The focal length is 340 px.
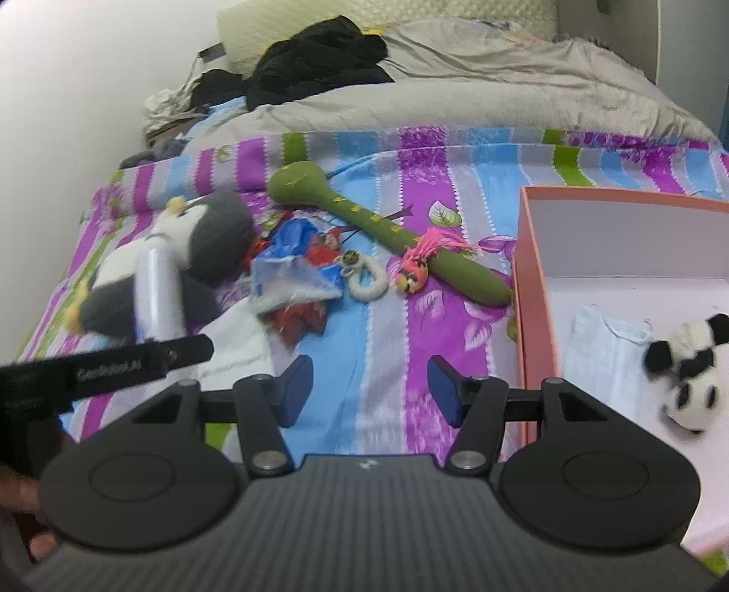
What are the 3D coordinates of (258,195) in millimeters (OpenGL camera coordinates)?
(-208, 166, -599)

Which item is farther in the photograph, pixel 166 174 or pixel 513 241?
pixel 166 174

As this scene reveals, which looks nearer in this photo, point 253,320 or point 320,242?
point 253,320

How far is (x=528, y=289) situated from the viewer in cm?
24.9

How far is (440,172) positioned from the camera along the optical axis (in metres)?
0.50

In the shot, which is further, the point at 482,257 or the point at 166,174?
the point at 166,174

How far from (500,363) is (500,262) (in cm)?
13.0

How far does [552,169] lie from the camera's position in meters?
0.47

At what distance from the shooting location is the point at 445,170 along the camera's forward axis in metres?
0.50

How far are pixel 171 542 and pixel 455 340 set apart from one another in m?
0.30

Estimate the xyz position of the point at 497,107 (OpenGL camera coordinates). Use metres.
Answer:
(0.225, 0.311, -0.508)

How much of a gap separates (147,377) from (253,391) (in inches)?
7.08

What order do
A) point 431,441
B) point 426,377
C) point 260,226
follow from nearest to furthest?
point 431,441, point 426,377, point 260,226

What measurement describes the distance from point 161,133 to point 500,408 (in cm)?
195.7

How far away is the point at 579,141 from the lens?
1.569 feet

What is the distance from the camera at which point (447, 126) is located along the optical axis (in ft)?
1.72

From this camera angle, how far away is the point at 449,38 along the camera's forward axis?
2.530ft

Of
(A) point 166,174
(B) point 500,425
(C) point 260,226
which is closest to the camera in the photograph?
(B) point 500,425

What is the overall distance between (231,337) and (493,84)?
2.058 feet

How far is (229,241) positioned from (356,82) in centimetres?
60.9

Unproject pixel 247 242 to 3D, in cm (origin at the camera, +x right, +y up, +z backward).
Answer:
(-17.0, 5.7, -44.8)

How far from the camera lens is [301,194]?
20.17 inches

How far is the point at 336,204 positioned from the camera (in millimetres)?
474
